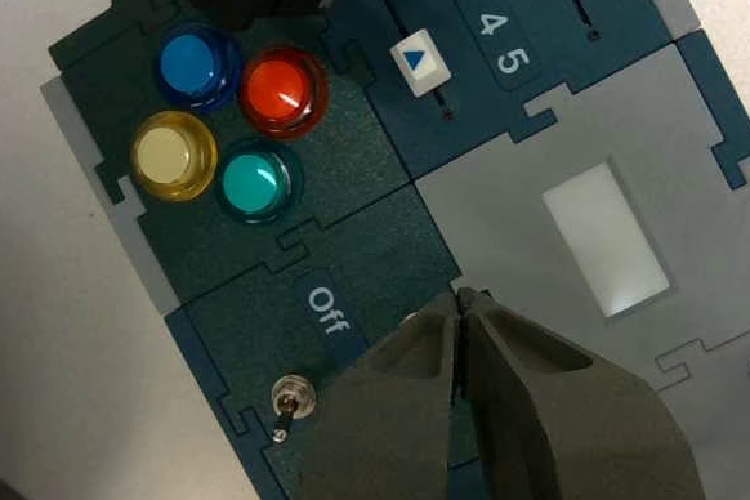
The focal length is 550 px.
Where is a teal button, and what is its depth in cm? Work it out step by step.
Position in the image: (255, 175)
Opposite edges: (223, 184), (288, 184)
Apparent size = 288 - 223 = 65 px
Actual size: about 2.2 cm
Distance = focal length * actual size / apparent size = 550 * 2.2 / 65 = 18.6 cm
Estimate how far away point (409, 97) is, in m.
0.19
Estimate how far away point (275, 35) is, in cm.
19.5
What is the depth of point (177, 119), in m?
0.20
